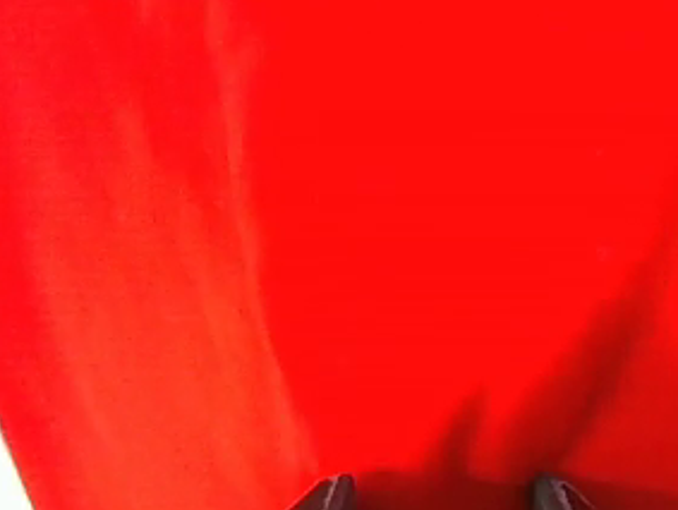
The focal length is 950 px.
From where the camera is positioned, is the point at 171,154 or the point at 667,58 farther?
the point at 171,154

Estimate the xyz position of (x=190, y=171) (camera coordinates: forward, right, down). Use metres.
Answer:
(0.169, -0.025, -0.014)

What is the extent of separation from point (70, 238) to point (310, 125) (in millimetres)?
60

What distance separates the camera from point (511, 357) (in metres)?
0.14

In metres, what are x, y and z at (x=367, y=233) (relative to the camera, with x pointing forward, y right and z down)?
(0.146, 0.005, -0.003)

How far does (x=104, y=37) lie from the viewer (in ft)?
0.56

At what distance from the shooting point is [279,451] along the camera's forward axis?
171 mm

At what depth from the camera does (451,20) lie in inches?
5.22

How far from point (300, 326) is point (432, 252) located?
0.089ft

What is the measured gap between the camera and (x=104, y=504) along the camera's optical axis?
202 mm

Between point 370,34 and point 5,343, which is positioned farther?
point 5,343

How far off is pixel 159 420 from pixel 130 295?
25 mm

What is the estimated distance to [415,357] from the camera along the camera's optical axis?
147 mm

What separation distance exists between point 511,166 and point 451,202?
0.01m

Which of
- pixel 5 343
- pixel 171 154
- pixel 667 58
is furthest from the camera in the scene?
pixel 5 343

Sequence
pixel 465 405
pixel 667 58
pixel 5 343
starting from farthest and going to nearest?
pixel 5 343 > pixel 465 405 > pixel 667 58

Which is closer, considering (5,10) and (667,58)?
(667,58)

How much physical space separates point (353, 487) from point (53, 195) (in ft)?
0.26

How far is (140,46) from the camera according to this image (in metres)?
0.17

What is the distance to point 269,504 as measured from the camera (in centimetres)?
17.8

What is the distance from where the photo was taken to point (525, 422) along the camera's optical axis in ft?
0.46

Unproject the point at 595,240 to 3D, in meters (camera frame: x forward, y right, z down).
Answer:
(0.128, 0.035, -0.002)
